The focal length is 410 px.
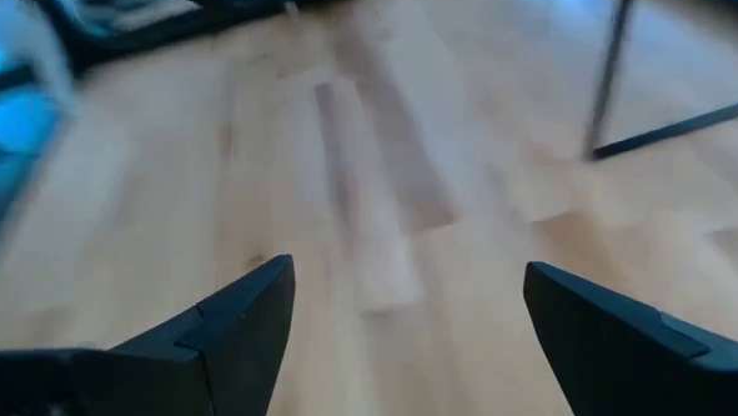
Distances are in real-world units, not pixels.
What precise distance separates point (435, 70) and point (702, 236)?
0.28 metres

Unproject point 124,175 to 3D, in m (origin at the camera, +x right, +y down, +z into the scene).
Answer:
(-0.249, -0.033, 0.414)

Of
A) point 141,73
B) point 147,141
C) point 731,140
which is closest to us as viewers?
point 731,140

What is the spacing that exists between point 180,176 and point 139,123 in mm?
138

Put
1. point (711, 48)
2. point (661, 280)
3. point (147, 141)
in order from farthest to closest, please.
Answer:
point (147, 141), point (711, 48), point (661, 280)

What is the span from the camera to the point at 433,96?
390mm

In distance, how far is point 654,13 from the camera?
405 millimetres

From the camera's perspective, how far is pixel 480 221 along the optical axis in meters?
0.29

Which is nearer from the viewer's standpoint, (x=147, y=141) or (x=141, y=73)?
(x=147, y=141)

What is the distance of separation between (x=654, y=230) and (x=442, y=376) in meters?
0.17

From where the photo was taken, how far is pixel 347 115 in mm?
400

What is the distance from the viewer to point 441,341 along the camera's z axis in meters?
0.24

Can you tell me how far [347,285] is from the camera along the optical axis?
0.904 feet

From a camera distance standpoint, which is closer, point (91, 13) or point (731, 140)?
point (731, 140)

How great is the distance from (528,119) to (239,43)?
412 millimetres

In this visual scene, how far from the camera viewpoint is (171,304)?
0.975 feet

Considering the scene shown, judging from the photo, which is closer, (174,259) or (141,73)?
(174,259)

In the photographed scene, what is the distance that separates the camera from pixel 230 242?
12.75 inches

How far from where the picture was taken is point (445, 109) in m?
0.38

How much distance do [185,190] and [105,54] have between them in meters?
0.37

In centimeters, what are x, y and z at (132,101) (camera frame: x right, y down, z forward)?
(-29.8, -13.4, 51.3)

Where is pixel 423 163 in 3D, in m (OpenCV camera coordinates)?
(0.046, -0.037, 0.335)

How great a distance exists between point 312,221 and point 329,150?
83 mm
